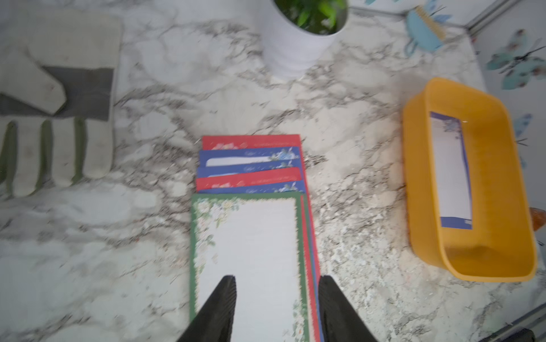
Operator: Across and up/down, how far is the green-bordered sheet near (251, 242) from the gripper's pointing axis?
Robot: 36 mm left, 129 mm down
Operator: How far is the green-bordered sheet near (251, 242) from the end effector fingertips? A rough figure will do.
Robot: 203 mm
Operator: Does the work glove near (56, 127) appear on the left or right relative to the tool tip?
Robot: left
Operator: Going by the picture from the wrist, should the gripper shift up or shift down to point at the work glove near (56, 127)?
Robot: up
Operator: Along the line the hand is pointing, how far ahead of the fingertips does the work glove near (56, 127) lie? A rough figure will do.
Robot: 185 mm
